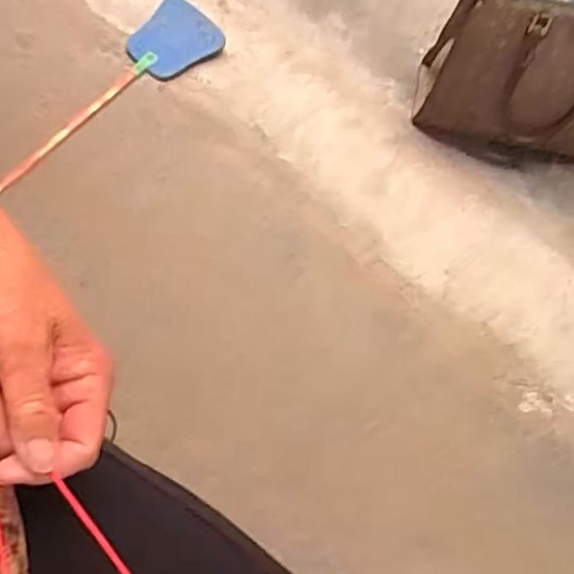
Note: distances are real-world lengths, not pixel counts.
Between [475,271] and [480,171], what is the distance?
202 mm

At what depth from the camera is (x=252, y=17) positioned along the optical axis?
1.209 metres

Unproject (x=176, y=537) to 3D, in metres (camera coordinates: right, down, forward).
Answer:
(-0.070, 0.157, 0.371)

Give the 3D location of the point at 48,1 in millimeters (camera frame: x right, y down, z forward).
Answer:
(-417, -482, 1132)

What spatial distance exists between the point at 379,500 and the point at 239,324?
0.299m

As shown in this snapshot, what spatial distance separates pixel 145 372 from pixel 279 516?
10.13 inches

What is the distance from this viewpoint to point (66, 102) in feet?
3.369

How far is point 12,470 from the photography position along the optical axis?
0.270 m

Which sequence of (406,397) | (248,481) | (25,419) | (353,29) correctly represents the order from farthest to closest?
1. (353,29)
2. (406,397)
3. (248,481)
4. (25,419)

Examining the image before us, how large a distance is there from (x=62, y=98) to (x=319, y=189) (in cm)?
43.3

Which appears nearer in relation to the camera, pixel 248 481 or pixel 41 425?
pixel 41 425

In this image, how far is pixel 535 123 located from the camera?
3.504 ft

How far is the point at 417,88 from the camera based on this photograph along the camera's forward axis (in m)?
1.149

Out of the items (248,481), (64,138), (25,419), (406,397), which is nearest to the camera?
(25,419)

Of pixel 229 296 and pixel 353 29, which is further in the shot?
pixel 353 29

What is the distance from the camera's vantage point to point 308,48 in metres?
1.174

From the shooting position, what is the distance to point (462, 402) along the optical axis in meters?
0.891

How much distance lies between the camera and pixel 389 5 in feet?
4.121

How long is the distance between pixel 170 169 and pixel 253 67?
0.264 metres

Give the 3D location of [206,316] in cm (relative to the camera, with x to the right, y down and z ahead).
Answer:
(-11.3, 4.5, 86.2)

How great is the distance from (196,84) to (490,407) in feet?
2.269

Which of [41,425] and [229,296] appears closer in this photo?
[41,425]

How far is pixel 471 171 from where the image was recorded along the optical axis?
1106 mm
